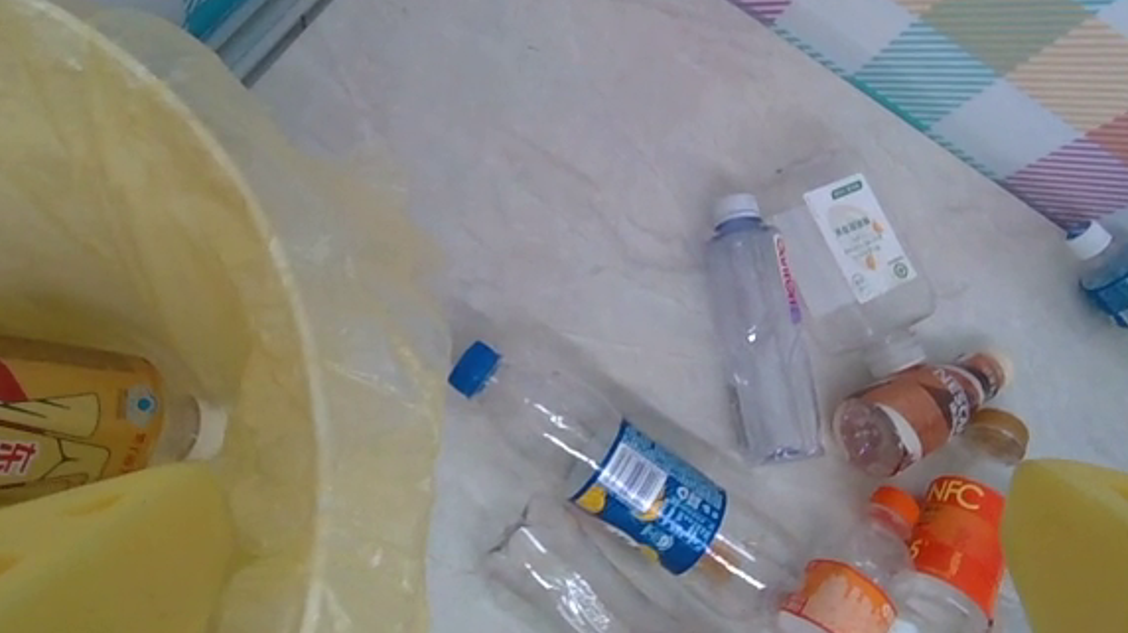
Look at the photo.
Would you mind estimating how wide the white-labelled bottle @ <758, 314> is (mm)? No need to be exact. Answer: 52 mm
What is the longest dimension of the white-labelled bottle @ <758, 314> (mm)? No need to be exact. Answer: 179 mm
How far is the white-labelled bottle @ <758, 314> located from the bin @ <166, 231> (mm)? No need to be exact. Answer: 361 mm
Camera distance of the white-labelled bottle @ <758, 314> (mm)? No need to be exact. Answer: 506 mm
